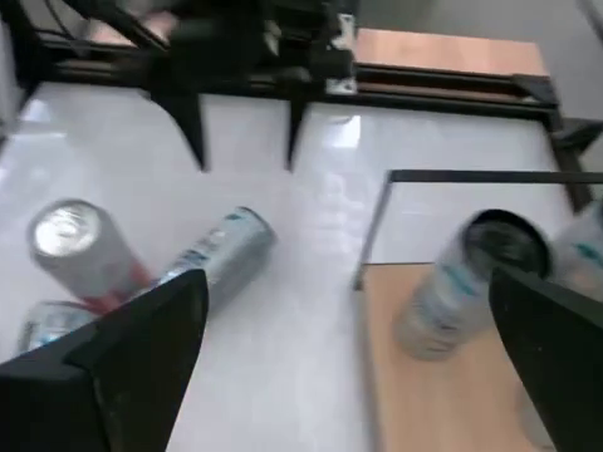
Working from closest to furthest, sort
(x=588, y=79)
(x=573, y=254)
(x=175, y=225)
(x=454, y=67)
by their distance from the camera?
1. (x=573, y=254)
2. (x=175, y=225)
3. (x=454, y=67)
4. (x=588, y=79)

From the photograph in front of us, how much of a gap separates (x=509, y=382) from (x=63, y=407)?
1.245 ft

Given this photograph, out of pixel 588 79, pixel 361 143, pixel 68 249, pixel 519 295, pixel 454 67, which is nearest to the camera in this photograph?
pixel 519 295

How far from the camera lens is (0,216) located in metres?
0.47

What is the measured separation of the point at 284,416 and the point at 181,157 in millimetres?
333

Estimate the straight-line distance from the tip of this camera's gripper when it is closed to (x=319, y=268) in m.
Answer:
0.34

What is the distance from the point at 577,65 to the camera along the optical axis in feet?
6.29

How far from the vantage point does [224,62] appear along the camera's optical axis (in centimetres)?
25.5

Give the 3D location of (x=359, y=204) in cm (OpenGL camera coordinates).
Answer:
(7.1, 2.7, -49.7)

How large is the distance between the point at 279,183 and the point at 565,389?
0.44m

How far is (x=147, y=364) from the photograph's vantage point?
75 mm

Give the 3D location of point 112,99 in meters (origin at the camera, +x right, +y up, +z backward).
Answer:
(-0.264, 0.177, -0.579)

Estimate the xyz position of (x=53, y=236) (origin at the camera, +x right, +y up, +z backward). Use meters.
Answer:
(-0.191, -0.008, -0.320)

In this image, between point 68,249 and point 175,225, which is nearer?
point 68,249

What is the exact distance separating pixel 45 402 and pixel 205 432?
1.161 ft

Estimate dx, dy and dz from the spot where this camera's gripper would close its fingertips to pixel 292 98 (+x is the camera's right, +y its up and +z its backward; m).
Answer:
(-0.020, 0.115, -0.203)

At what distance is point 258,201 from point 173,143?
0.477 feet

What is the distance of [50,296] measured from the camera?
424 mm

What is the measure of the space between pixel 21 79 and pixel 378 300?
1.844ft

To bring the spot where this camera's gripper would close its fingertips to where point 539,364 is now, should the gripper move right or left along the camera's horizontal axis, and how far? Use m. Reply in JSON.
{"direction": "right", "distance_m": 0.039}

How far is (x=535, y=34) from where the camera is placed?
204.0 centimetres

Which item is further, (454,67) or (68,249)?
(454,67)

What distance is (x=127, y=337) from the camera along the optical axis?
0.07 m

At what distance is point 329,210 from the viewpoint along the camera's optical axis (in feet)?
1.61

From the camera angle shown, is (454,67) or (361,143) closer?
(361,143)

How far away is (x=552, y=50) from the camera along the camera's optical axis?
6.481 feet

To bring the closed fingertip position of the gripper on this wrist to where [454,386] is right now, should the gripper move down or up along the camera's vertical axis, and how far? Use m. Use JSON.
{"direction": "down", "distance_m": 0.118}
